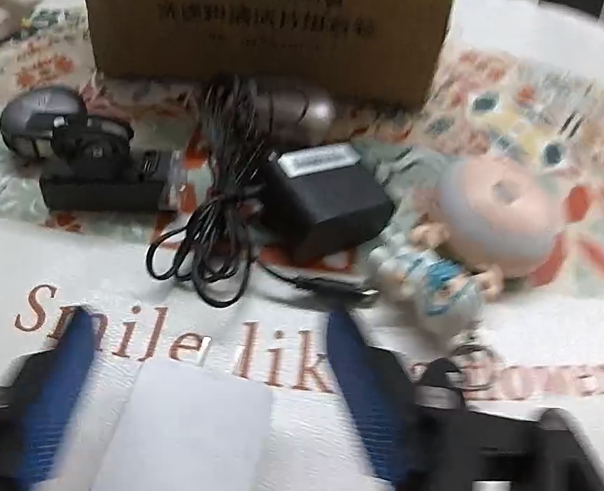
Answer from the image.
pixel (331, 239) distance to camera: 18 centimetres
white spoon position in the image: white spoon not found
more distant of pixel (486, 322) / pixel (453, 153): pixel (453, 153)
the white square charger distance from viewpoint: 11 centimetres
